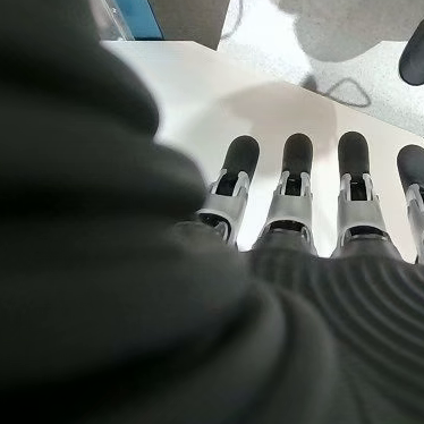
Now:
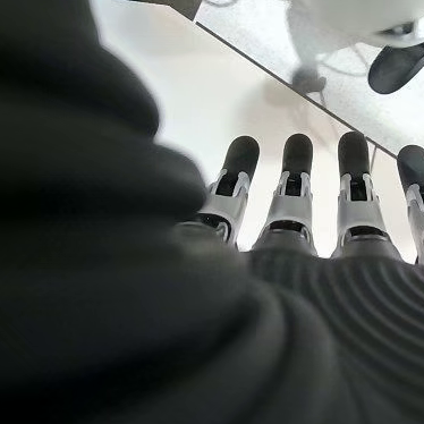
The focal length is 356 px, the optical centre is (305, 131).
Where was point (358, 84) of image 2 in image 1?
[390, 80]
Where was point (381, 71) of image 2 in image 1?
[412, 62]
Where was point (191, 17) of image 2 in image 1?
[214, 48]
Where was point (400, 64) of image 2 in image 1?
out of view
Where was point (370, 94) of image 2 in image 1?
[404, 88]
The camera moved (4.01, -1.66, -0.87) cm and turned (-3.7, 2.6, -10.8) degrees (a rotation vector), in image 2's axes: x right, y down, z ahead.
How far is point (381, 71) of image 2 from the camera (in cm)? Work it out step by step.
Same point in image 1: (412, 62)
Lens distortion: small
Without the rotation = (412, 62) rotated by (3.7, -2.6, 10.8) degrees = (409, 59)
Parallax in x = 409 - 381 = 28 px
Pixels from centre = 409 - 305 = 104 px
Depth = (focal length · move right - pixels from centre · move ahead) / parallax = (356 · 4.01 - 104 · (-0.87)) / 28 = (1427.56 - (-90.48)) / 28 = 1518.04 / 28 = 54.2 cm
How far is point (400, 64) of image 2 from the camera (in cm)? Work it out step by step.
Same point in image 1: out of view, so can't triangulate
Estimated depth ≈ 52.6 cm
